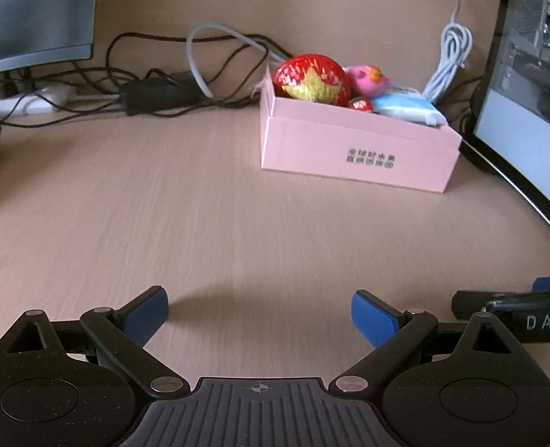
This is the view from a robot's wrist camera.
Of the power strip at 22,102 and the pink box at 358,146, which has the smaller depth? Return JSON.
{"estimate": "pink box"}

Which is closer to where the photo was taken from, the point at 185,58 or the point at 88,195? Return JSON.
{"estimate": "point at 88,195"}

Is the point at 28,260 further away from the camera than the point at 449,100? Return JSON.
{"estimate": false}

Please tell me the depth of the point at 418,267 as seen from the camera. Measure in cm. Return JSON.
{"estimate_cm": 21.5}

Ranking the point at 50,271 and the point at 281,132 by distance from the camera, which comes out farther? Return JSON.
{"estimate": "point at 281,132"}

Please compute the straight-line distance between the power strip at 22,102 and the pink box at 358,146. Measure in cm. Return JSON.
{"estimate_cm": 46.2}

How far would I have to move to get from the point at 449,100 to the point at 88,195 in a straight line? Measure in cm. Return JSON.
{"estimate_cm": 53.0}

